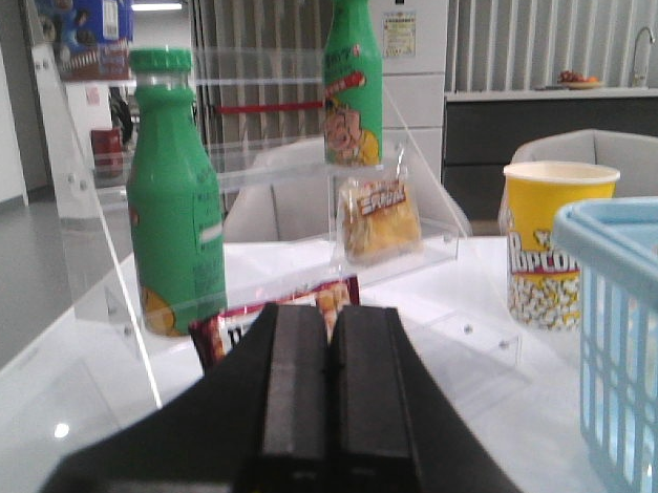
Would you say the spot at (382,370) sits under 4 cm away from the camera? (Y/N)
N
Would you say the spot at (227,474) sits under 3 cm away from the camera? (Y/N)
N
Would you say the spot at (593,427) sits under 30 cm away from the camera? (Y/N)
N
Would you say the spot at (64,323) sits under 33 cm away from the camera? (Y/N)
N
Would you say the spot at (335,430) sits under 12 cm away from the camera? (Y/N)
Y
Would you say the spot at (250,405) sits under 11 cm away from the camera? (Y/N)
Y
